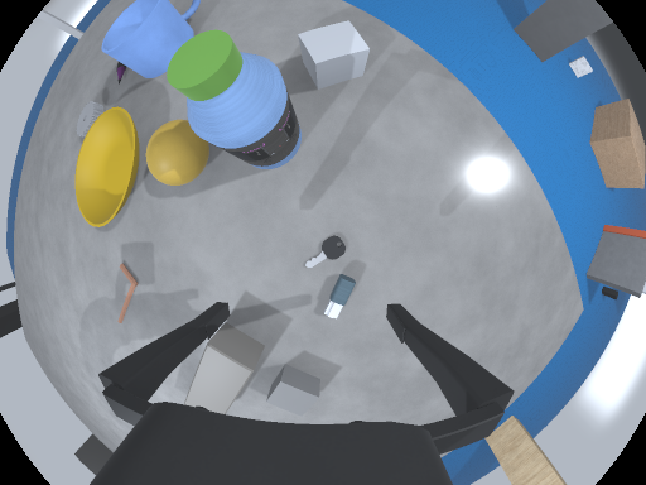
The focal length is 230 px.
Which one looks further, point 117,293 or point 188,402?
point 117,293

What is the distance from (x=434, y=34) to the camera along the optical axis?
0.80 m

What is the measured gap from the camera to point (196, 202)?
0.615 feet

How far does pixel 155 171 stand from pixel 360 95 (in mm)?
181

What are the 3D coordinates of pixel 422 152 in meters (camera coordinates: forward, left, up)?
(0.177, -0.087, 0.080)

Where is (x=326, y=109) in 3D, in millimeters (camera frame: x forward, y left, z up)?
(173, -3, 115)

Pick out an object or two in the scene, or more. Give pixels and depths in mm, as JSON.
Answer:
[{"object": "ball", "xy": [177, 153], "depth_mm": 132}, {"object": "bottle", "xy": [236, 100], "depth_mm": 80}, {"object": "block", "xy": [294, 390], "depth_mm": 183}, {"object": "hex key", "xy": [131, 291], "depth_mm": 198}, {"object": "plug", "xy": [340, 296], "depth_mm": 182}]

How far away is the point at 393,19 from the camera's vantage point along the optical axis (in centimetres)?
79.1

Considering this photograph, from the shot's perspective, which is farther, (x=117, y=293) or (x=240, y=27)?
(x=117, y=293)

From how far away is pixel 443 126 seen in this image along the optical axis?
172 mm

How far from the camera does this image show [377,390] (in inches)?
8.42

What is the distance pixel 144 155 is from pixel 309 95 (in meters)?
0.19

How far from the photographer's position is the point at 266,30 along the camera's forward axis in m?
0.16

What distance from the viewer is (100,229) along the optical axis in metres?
0.19

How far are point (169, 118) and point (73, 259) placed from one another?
0.29 m

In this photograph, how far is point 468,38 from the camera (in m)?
0.78

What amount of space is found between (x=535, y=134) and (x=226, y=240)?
1703 mm
